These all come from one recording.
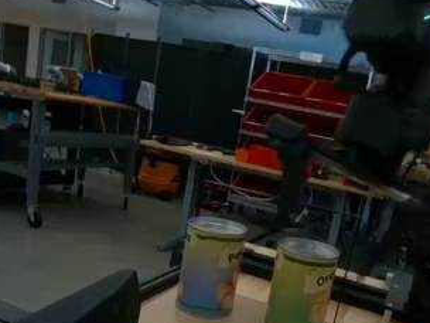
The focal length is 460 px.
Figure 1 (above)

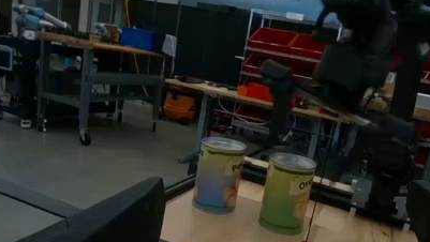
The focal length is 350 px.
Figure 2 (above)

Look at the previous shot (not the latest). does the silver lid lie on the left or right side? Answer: right
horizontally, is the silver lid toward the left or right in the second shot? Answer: right
